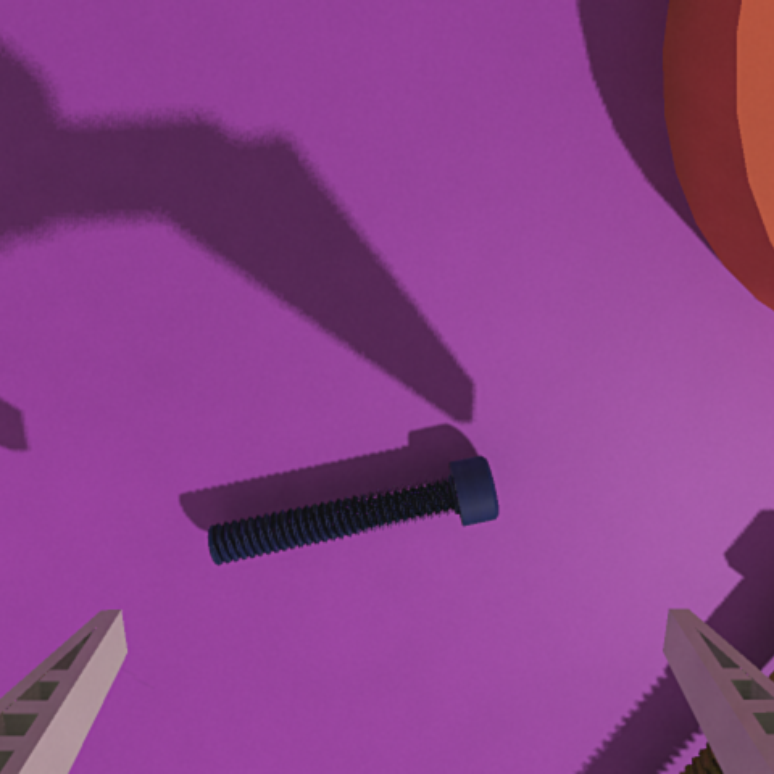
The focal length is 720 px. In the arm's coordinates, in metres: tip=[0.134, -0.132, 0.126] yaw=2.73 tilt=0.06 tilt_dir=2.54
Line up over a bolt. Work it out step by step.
Bolt: pixel (362, 515)
Going straight down, the gripper lands at: (382, 513)
Error right in the picture ≈ -0.004 m
Error up in the picture ≈ 0.005 m
Picture right, in the arm's axes = (cos(yaw), sin(yaw)) = (cos(2.73), sin(2.73)) = (-0.916, 0.400)
Picture up, in the arm's axes = (-sin(yaw), cos(yaw)) = (-0.400, -0.916)
Move = error right × picture right + error up × picture up = -0.004 × (-0.916, 0.400) + 0.005 × (-0.400, -0.916) = (0.002, -0.006) m
New position = tip + move = (0.134, -0.132) + (0.002, -0.006) = (0.136, -0.138) m
Length of the move = √(0.002² + (-0.006)²) = 0.006 m
Lined up before the move (within 0.02 m)? 0.006 < 0.02, so yes
